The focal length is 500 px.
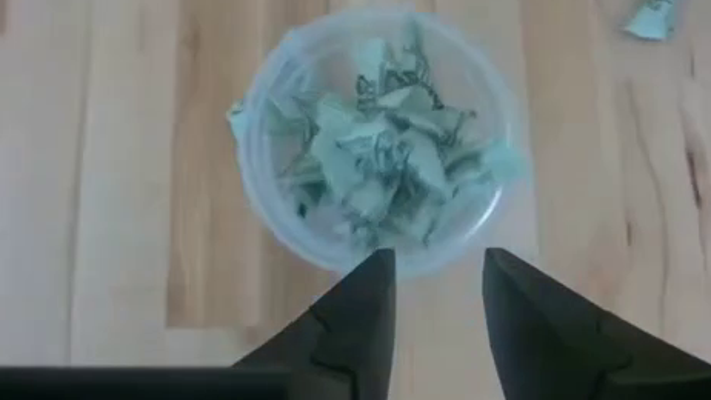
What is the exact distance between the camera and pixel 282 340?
0.07 metres

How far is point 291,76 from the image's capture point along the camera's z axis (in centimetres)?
20.0

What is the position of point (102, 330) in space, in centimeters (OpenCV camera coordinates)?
(-11.6, 6.0, 24.0)

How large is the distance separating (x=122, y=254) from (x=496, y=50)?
207 millimetres

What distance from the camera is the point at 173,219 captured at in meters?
0.24

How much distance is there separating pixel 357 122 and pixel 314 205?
0.04m

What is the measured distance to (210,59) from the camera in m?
0.25

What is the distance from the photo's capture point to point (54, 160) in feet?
0.83

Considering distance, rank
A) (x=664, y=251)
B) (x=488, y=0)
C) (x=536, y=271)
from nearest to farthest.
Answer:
(x=536, y=271), (x=664, y=251), (x=488, y=0)

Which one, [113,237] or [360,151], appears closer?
[360,151]

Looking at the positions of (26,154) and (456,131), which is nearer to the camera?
(456,131)

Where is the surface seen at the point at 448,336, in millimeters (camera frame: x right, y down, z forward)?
(43, 63, 230)

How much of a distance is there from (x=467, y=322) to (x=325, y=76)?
128mm

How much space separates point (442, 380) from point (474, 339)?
24 mm

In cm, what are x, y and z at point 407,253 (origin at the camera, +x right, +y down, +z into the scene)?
(2.0, 2.0, 18.7)

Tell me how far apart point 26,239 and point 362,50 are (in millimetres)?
183

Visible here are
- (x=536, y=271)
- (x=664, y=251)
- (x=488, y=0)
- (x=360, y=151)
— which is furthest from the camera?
(x=488, y=0)

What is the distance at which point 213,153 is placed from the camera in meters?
0.25

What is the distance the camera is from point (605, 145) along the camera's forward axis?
0.24 metres

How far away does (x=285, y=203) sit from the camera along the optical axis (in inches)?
7.64

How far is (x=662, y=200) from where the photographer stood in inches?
9.10

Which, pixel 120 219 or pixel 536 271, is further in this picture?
pixel 120 219

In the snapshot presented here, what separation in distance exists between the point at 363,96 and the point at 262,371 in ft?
0.57
